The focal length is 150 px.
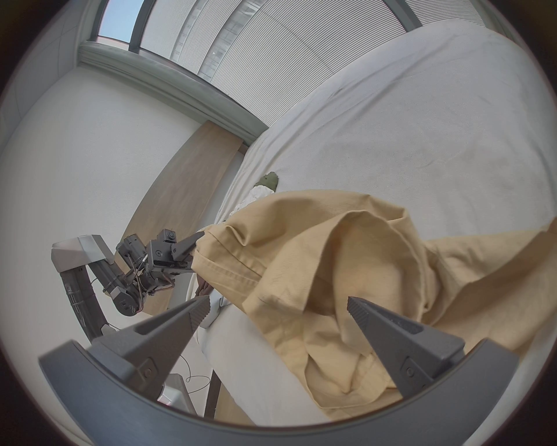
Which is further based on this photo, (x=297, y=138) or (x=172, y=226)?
(x=172, y=226)

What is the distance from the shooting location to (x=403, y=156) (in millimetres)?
176

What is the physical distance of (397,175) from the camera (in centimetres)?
17.6

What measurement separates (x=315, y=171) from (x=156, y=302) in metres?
0.994

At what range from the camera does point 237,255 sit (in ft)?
0.585

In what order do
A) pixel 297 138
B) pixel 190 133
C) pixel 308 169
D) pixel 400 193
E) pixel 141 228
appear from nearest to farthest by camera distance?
pixel 400 193, pixel 308 169, pixel 297 138, pixel 141 228, pixel 190 133

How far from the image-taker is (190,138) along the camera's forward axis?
0.986m

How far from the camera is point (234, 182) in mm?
1028

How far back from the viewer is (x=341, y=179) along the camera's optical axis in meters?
0.265

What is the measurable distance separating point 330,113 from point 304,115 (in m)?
0.228

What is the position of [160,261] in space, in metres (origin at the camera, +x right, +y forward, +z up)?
(-0.195, 0.206, -0.062)

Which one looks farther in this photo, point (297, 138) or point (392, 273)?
point (297, 138)

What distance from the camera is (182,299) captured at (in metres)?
0.739

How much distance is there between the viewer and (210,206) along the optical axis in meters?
1.010

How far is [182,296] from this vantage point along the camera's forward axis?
74.4cm

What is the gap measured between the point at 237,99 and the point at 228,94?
0.091 meters

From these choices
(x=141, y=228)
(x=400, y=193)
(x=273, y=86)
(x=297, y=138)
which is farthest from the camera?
(x=273, y=86)

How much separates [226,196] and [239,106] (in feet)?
2.488

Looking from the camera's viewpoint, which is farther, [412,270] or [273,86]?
[273,86]

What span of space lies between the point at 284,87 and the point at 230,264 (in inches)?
51.50

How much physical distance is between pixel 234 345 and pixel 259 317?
0.861 ft

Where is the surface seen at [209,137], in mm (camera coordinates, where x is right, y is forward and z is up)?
(-575, 1091, 725)

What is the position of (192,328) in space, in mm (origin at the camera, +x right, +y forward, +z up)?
(-48, 66, -58)
